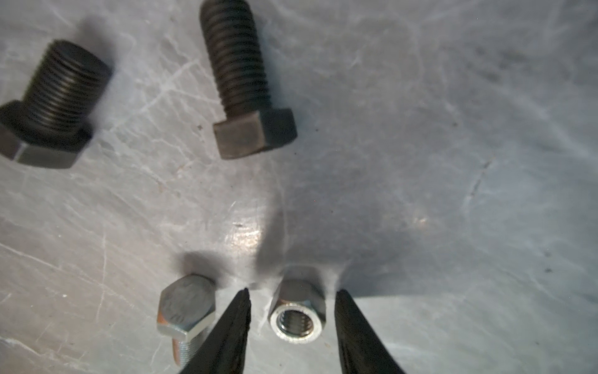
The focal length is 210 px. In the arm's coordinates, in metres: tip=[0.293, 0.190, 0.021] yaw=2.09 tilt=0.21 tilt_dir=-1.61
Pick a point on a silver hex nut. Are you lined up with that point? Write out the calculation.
Silver hex nut: pixel (297, 314)
Where the gripper would land: (290, 301)
Gap right in the picture ≈ 0.004 m
Gap up in the picture ≈ -0.008 m
Picture right, in the arm's axes = (cos(yaw), sin(yaw)) = (cos(2.09), sin(2.09)) = (-0.496, 0.868)
Picture up, in the arm's axes = (-sin(yaw), cos(yaw)) = (-0.868, -0.496)
Move = gap right × picture right + gap up × picture up = 0.004 × (-0.496, 0.868) + (-0.008) × (-0.868, -0.496) = (0.005, 0.007) m
Target = tip + move = (0.293, 0.190) + (0.005, 0.007) = (0.298, 0.197) m
Length of the move = √(0.005² + 0.007²) = 0.009 m
Lined up (within 0.02 m)? 0.009 < 0.02, so yes
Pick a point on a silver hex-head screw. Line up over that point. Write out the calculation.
Silver hex-head screw: pixel (185, 311)
Where the gripper would land: (290, 301)
Gap right in the picture ≈ -0.045 m
Gap up in the picture ≈ -0.003 m
Picture right, in the arm's axes = (cos(yaw), sin(yaw)) = (cos(2.09), sin(2.09)) = (-0.496, 0.868)
Picture up, in the arm's axes = (-sin(yaw), cos(yaw)) = (-0.868, -0.496)
Move = gap right × picture right + gap up × picture up = -0.045 × (-0.496, 0.868) + (-0.003) × (-0.868, -0.496) = (0.025, -0.038) m
Target = tip + move = (0.293, 0.190) + (0.025, -0.038) = (0.318, 0.152) m
Length of the move = √(0.025² + (-0.038)²) = 0.045 m
Already lined up (within 0.02 m)? 0.045 ≥ 0.02, so no
